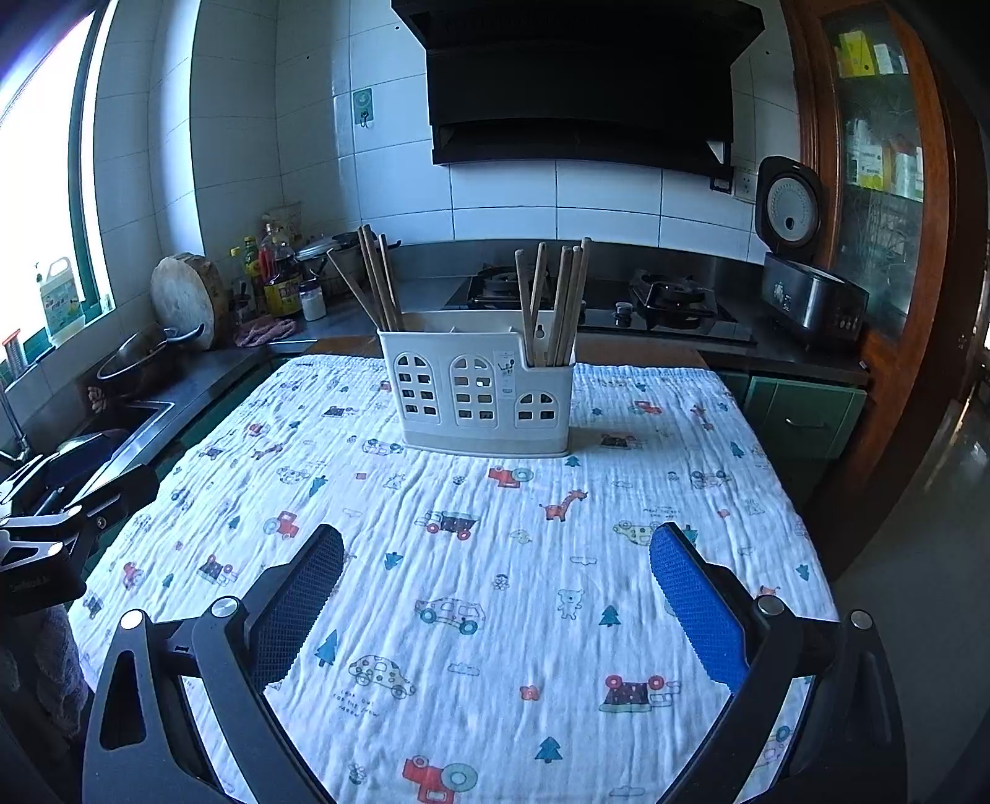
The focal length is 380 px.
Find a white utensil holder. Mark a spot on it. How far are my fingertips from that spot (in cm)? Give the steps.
Where the fingertips would meet: at (496, 526), depth ≈ 12.9 cm
White utensil holder: at (465, 389), depth ≈ 37.3 cm
Ahead = object depth - fingertip depth = 37.3 - 12.9 = 24.4 cm
Right of the fingertips ≈ -2.9 cm
Down from the fingertips ≈ -6.8 cm
Distance = sqrt(ahead^2 + right^2 + down^2) = sqrt(24.4^2 + (-2.9)^2 + (-6.8)^2) = 25.5 cm
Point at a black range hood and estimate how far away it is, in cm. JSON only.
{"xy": [575, 110], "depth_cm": 76.6}
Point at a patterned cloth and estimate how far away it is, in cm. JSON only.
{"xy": [496, 645], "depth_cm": 23.6}
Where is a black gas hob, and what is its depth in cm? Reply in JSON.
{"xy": [654, 305], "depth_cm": 84.8}
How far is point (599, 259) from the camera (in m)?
1.07
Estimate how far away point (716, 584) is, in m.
0.07
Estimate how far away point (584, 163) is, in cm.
92.5
